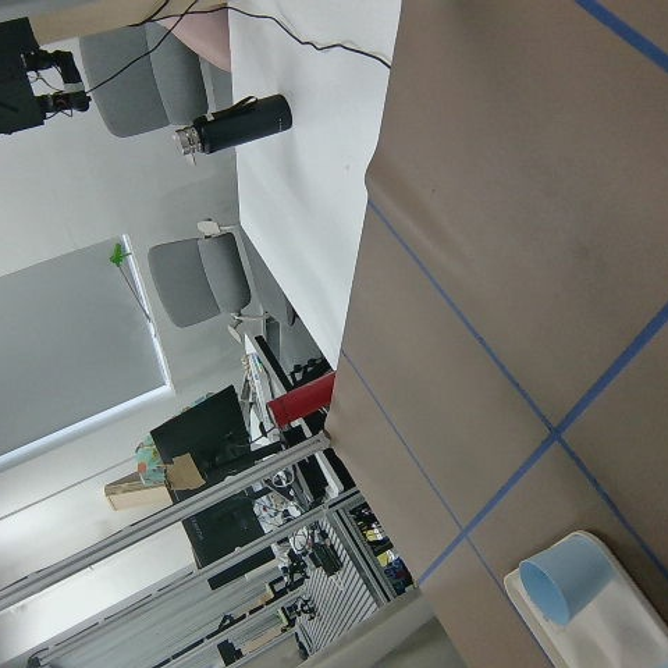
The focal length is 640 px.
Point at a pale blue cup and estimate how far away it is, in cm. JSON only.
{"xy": [562, 576], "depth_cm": 68.0}
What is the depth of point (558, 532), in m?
0.796
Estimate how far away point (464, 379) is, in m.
0.858
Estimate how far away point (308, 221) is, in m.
1.410
